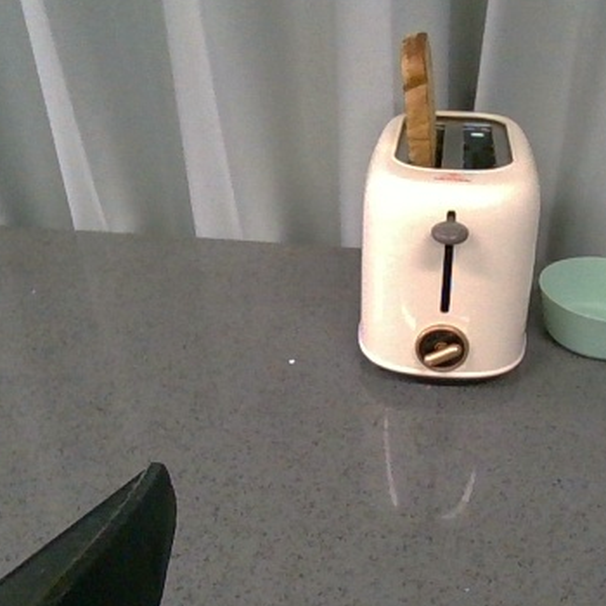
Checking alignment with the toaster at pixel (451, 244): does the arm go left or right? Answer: I'm going with right.
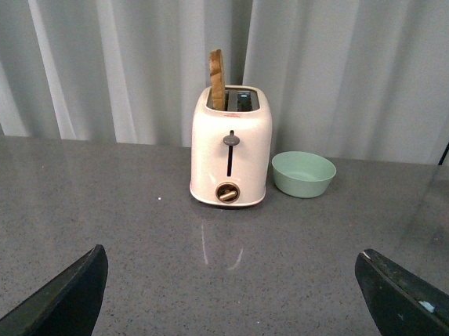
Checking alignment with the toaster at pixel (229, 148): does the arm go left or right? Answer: I'm going with right.
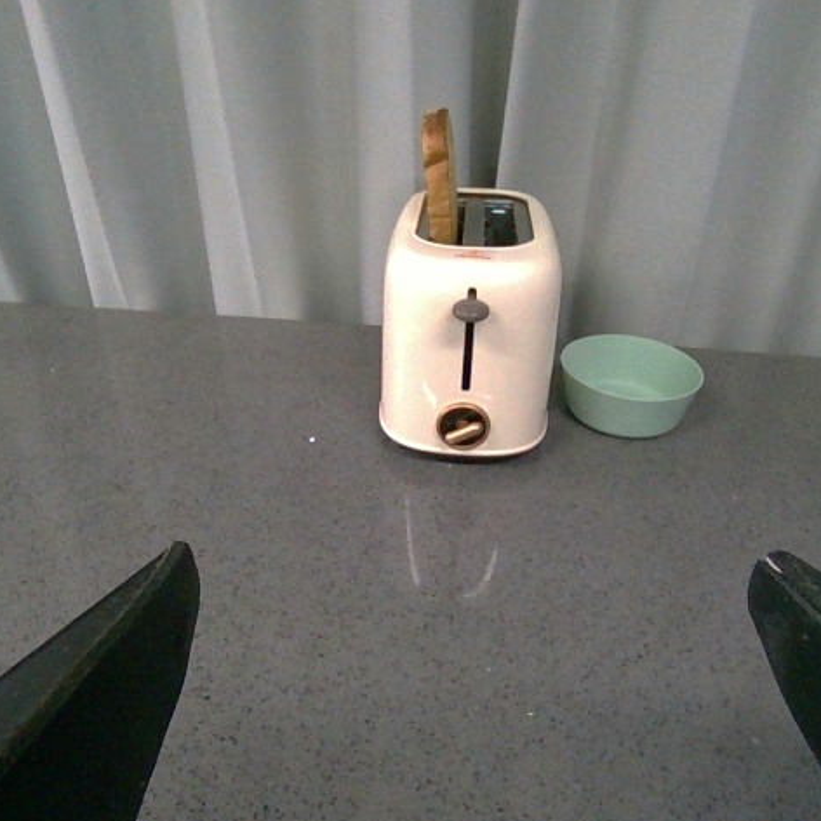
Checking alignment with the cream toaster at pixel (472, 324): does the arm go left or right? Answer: I'm going with right.
